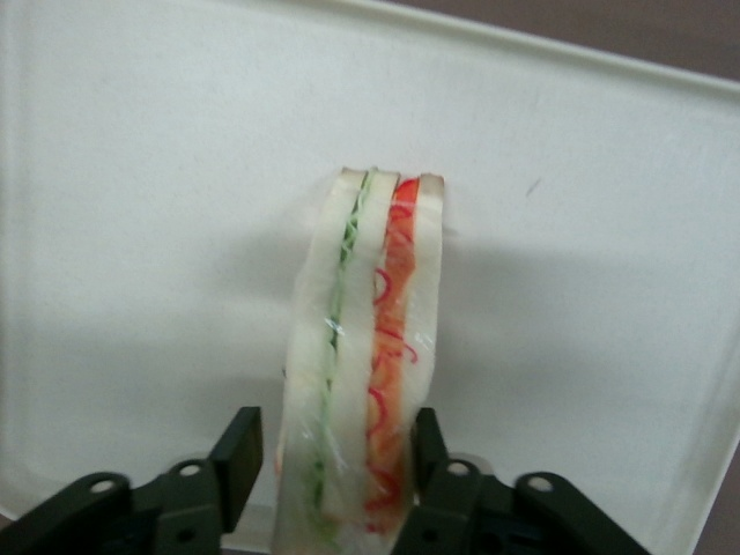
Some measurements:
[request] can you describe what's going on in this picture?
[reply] a wrapped sandwich with green and orange-red fillings sits upright between the two black jaws of a gripper. below it is a plain white tray with raised edges, and a bit of brownish surface shows at the corners.
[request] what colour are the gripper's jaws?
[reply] black
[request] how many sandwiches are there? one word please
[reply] one
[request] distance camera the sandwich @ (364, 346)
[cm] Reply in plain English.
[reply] Somewhere near 14.0 centimeters.
